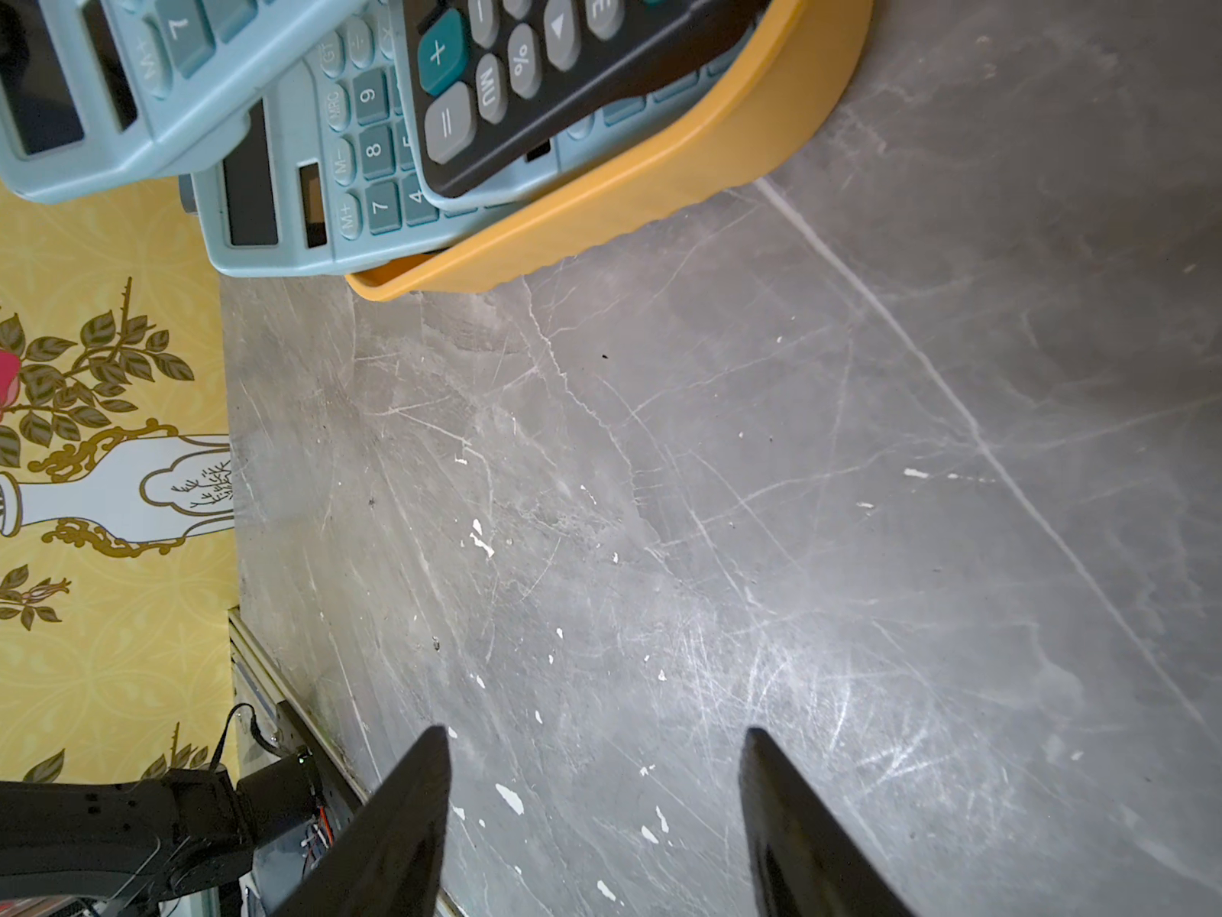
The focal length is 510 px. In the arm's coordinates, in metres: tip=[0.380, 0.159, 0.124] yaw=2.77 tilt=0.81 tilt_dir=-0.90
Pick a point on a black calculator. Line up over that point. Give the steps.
Black calculator: pixel (517, 68)
Spot straight below the gripper: (815, 588)
Offset right in the image ≈ -0.063 m
Offset up in the image ≈ 0.151 m
Image right, in the arm's axes = (cos(yaw), sin(yaw)) = (cos(2.77), sin(2.77)) = (-0.932, 0.363)
Image up, in the arm's axes = (-sin(yaw), cos(yaw)) = (-0.363, -0.932)
Move = offset right × image right + offset up × image up = -0.063 × (-0.932, 0.363) + 0.151 × (-0.363, -0.932) = (0.004, -0.164) m
New position = tip + move = (0.380, 0.159) + (0.004, -0.164) = (0.384, -0.005) m
Length of the move = √(0.004² + (-0.164)²) = 0.164 m
Lined up before the move (within 0.02 m)? 0.164 ≥ 0.02, so no
